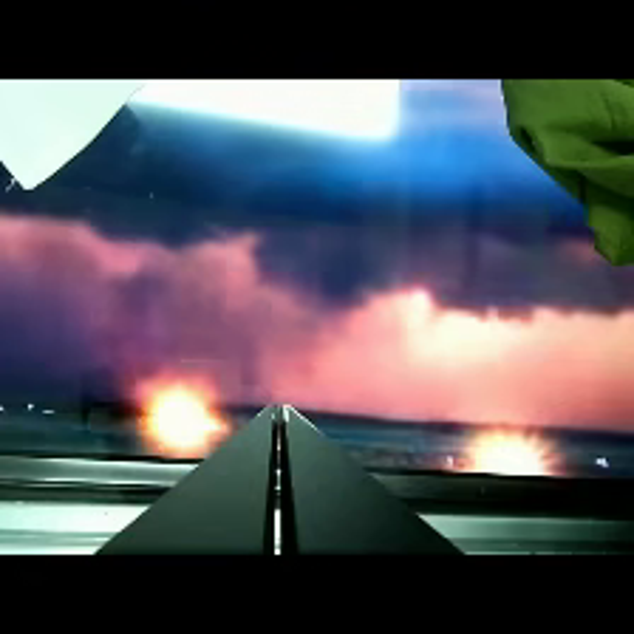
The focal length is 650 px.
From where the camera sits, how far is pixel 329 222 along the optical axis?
1.281 ft

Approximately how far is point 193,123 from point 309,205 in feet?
0.268

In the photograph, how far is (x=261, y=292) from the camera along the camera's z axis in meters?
0.384

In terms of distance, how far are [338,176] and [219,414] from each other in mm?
159

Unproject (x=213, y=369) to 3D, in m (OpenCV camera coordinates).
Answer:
(-0.036, 0.010, 0.379)

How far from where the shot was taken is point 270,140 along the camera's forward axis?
38.2 cm

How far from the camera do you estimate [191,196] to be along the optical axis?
1.224 feet

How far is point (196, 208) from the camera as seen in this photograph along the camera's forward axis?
1.227 ft

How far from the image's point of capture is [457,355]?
16.18 inches

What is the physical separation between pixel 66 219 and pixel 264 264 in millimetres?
114

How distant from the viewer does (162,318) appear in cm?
37.3

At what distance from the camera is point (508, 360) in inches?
16.48

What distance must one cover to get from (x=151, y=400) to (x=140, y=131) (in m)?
0.153

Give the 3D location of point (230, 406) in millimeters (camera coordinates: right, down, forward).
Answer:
(-26, 32, 382)

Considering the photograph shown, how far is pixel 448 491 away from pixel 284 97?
11.34 inches

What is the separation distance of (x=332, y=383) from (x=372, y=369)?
0.088 feet

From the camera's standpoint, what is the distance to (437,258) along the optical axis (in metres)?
0.406

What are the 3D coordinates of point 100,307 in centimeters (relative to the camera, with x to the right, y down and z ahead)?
(-9.8, -2.5, 36.5)
